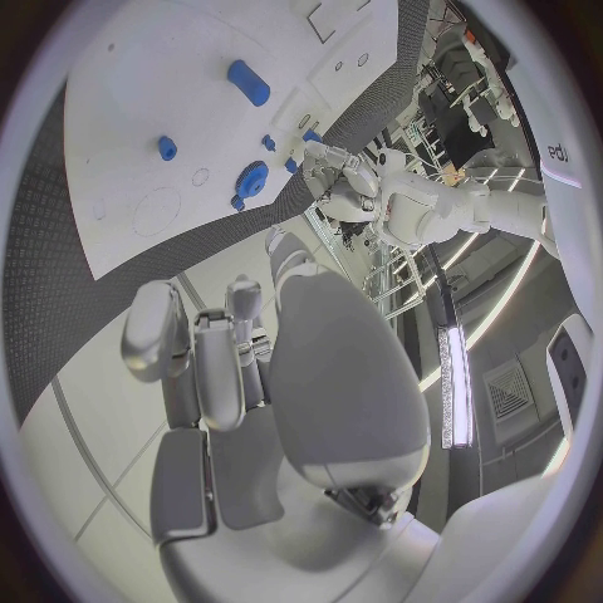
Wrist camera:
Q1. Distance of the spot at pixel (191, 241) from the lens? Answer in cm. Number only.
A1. 27.4

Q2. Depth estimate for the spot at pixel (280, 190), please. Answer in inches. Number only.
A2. 15.5

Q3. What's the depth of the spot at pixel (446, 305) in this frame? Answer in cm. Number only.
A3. 54.1

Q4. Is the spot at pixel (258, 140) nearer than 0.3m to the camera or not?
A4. Yes

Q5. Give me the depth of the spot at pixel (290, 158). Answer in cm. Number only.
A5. 29.1

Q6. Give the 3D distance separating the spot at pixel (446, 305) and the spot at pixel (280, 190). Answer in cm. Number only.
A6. 72.6

